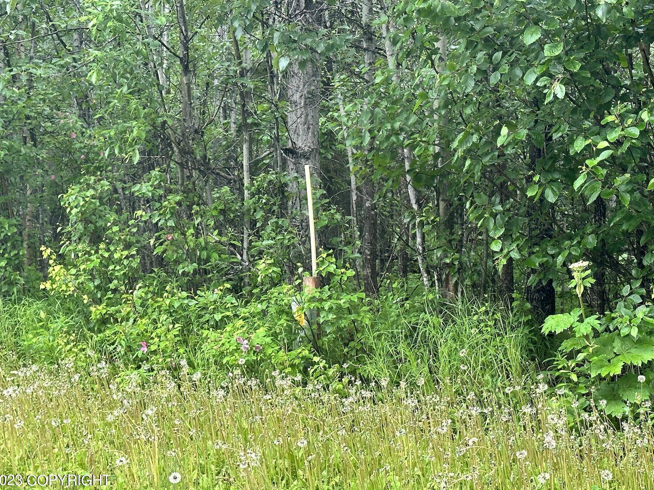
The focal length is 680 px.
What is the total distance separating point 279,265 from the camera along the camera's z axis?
20.6ft

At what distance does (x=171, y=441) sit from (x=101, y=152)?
484cm

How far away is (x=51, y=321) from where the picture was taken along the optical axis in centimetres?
680

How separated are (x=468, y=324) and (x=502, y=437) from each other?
1522mm

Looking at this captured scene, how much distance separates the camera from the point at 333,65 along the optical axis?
8.06 meters

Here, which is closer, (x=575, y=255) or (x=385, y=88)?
(x=575, y=255)

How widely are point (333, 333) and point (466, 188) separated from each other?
148 cm

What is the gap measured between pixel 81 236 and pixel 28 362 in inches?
61.1

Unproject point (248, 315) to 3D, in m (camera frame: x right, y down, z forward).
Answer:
(-0.66, 0.59, 5.63)

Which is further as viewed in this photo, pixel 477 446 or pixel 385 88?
pixel 385 88

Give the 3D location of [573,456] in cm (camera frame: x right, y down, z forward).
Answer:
(119, 102, 329)

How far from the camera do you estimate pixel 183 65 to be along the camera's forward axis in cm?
688

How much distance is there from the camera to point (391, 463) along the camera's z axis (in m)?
3.45

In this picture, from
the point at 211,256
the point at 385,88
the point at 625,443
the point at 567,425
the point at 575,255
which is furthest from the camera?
the point at 211,256

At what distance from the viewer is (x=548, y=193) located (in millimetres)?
4365

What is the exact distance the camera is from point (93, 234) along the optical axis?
8.06 m

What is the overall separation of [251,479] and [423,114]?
302cm

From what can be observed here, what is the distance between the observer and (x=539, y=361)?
17.0 feet

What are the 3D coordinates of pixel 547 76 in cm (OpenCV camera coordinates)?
(139, -107, 430)

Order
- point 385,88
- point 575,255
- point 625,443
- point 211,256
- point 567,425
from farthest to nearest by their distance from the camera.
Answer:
point 211,256
point 385,88
point 575,255
point 567,425
point 625,443

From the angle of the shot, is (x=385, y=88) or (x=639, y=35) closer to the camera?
(x=639, y=35)

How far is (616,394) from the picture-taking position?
4164 millimetres

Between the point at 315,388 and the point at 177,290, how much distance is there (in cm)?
242
